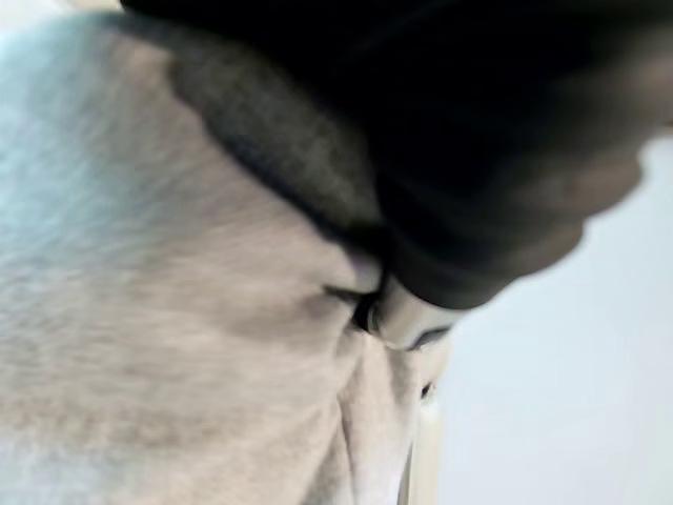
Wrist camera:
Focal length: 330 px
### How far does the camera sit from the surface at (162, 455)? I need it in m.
Its depth is about 0.081 meters.

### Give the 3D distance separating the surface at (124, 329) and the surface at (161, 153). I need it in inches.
It's about 1.6 inches.

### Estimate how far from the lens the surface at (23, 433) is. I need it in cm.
About 7.1 centimeters.

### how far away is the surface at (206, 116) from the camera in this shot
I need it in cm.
Somewhere near 7.3 centimeters.

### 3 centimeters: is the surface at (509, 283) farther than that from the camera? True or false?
true

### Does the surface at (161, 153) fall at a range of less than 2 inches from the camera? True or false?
false

